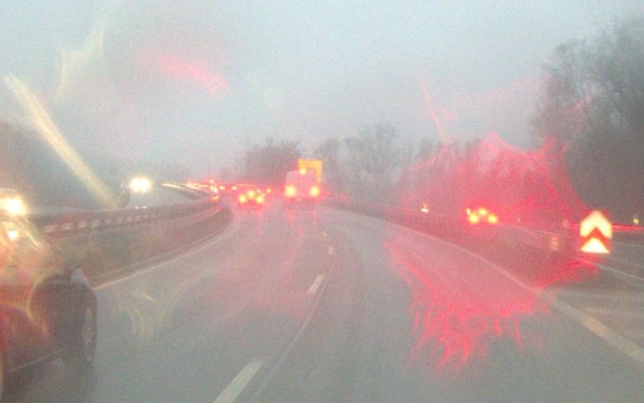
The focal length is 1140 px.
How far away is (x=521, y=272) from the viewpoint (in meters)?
20.9

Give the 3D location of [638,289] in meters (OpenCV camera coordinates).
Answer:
(5.83, 1.56, 20.49)

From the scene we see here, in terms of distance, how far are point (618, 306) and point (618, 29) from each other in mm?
4868

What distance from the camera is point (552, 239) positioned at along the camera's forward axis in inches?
821

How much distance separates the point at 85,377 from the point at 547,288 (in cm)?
1253

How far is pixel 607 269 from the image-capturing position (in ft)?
67.7

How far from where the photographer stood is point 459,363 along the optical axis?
10.4 metres

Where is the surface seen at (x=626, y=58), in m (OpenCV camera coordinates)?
(5.58, -2.52, 20.47)

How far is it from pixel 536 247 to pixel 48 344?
13143 millimetres

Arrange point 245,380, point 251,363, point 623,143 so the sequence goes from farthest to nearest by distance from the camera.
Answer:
point 623,143, point 251,363, point 245,380

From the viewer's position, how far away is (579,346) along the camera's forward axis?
67.7 feet

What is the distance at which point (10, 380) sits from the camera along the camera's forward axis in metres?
8.38

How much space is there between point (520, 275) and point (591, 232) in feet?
5.04

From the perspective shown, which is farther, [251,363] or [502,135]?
[502,135]

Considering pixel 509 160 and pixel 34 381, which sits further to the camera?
pixel 509 160

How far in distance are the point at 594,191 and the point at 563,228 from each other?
0.86 m

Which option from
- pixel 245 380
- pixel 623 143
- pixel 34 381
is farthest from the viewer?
pixel 623 143

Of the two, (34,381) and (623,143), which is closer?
(34,381)

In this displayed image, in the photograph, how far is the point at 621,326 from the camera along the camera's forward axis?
20488mm

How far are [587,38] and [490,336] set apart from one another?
5551 millimetres

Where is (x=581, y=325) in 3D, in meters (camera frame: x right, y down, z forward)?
(4.80, 2.20, 20.69)

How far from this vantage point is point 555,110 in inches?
819

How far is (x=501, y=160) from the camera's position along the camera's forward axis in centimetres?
2097
